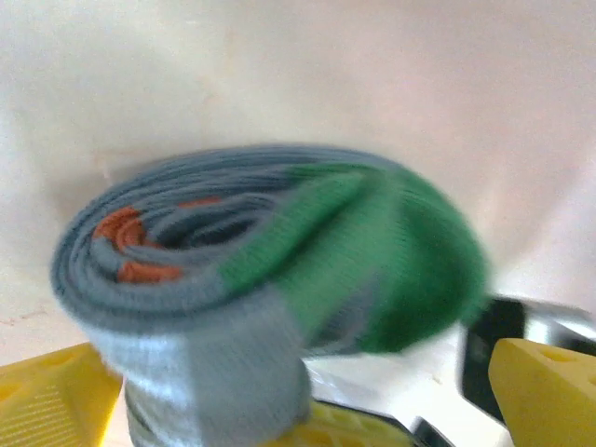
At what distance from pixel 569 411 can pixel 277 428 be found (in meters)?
0.059

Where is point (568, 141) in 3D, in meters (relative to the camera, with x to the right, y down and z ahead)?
(0.088, -0.027, 0.118)

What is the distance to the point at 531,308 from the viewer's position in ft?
0.383

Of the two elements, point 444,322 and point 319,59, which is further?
point 444,322

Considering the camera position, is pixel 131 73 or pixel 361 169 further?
pixel 361 169

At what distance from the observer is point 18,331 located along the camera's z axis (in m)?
0.105

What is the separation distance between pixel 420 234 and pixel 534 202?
0.174 ft

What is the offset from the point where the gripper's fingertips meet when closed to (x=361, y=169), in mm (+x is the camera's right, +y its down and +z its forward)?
(15, -49, 4)

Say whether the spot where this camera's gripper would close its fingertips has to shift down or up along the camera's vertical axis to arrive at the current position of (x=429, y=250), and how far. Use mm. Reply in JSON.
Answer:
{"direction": "up", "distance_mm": 27}

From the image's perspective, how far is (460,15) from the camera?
8.7 centimetres

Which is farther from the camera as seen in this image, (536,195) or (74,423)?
(536,195)

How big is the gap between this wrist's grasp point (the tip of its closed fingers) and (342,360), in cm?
6.8

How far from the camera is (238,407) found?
7.7 cm

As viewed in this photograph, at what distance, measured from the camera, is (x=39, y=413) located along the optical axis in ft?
0.221

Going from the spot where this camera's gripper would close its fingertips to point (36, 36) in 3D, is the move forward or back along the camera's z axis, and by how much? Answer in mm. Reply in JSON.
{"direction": "back", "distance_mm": 25}

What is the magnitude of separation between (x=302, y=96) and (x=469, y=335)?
0.104m

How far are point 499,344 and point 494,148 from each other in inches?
2.29

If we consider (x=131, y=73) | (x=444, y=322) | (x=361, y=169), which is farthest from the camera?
(x=444, y=322)

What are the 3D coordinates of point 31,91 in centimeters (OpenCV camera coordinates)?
(-5.4, -2.6, 7.3)

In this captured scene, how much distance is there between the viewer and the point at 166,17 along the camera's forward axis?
0.072 metres

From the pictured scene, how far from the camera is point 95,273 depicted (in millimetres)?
76

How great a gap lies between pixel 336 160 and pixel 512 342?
0.061m

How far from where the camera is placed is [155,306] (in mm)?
68

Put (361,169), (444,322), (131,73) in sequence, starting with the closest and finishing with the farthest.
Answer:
1. (131,73)
2. (361,169)
3. (444,322)

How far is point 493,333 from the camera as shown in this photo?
0.125m

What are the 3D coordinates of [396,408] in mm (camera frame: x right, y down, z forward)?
(52, 99, 194)

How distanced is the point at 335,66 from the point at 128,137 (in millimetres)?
51
